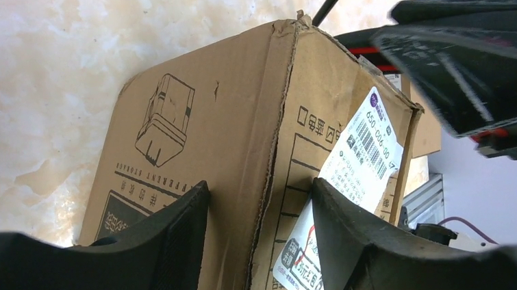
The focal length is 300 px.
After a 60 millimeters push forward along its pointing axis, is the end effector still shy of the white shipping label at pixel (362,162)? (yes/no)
no
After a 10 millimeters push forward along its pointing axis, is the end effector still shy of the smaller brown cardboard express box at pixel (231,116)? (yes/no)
yes
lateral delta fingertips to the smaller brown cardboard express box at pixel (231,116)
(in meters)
left 0.015 meters
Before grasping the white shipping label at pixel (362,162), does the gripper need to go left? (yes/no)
no
